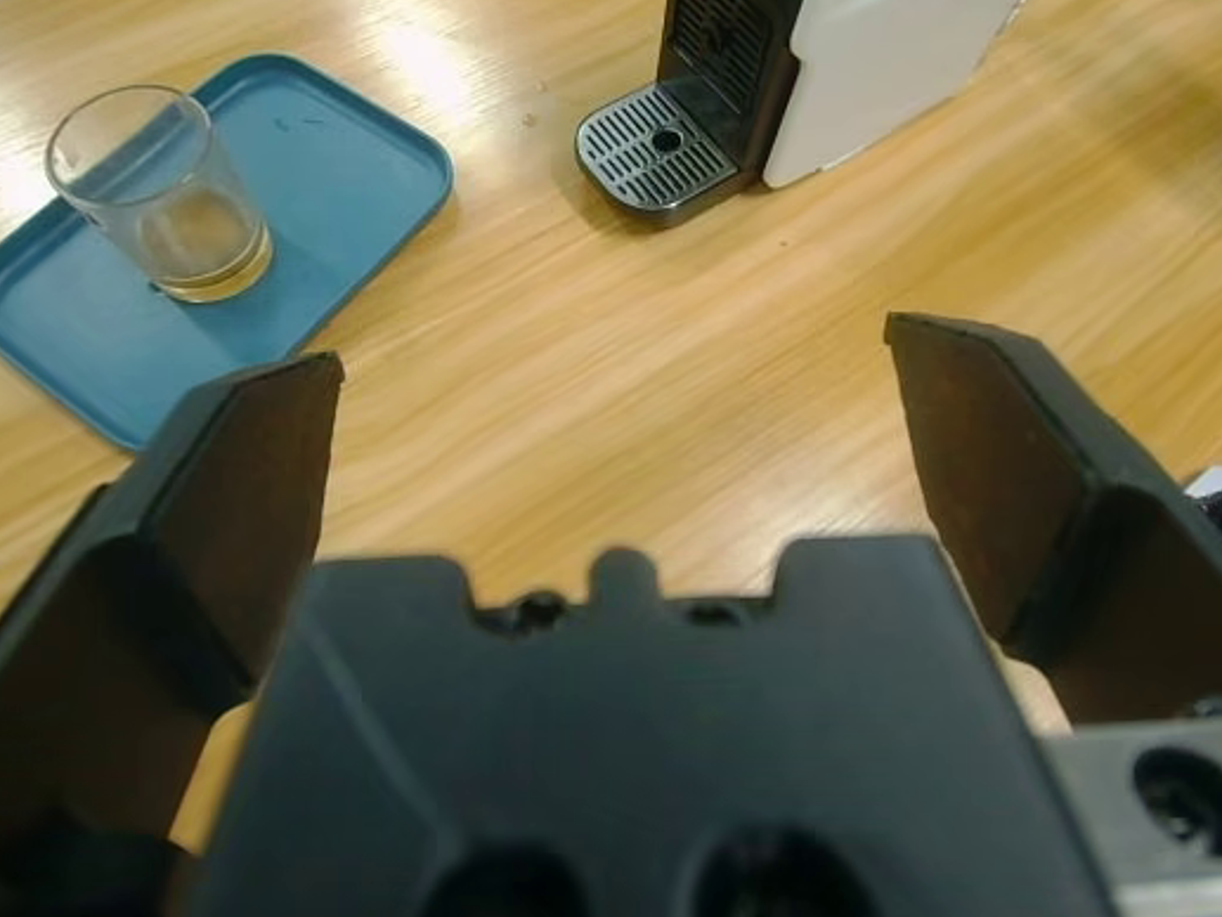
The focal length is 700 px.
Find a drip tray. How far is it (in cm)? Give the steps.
Pixel: (653, 161)
Opposite edges: (603, 107), (700, 210)
Apparent size = √((700 − 603)² + (210 − 107)²) = 141 px
Physical size ≈ 8.9 cm
Distance = focal length × physical size ÷ apparent size = 700 × 8.9 ÷ 141 = 44.2 cm
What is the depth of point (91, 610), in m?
0.069
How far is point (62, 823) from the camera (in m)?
0.062
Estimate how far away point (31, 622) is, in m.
0.062
